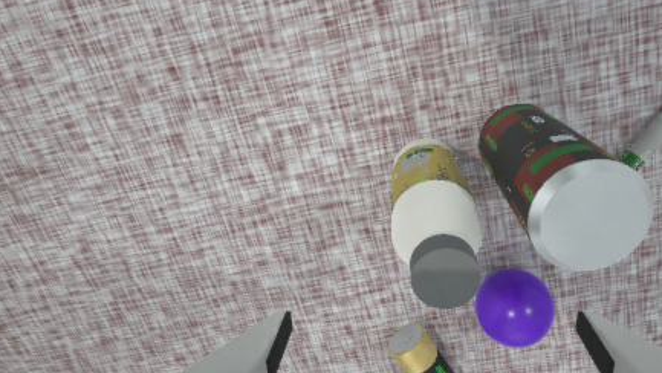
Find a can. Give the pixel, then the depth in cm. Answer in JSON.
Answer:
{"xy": [564, 188], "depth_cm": 17.2}

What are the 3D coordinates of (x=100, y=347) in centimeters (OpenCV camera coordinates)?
(-19.8, 14.0, 41.7)

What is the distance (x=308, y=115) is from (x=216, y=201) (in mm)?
98

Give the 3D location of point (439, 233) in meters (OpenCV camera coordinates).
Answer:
(0.049, 0.021, 0.196)

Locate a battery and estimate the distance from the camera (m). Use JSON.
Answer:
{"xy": [424, 364], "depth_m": 0.340}

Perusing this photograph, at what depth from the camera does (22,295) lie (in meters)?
0.41

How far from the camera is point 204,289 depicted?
380 millimetres

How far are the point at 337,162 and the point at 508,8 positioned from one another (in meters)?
0.15

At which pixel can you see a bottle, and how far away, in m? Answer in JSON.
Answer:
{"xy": [436, 223], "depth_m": 0.201}

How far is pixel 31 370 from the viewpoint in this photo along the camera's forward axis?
43.6cm

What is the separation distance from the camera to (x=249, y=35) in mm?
301

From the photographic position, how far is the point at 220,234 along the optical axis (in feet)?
1.18

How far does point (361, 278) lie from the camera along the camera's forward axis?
357mm

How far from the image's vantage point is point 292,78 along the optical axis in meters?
0.31

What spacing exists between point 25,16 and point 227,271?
0.22m

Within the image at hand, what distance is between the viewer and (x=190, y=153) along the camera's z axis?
1.108 feet

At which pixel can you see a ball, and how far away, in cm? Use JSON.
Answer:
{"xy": [514, 308], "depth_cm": 29.0}
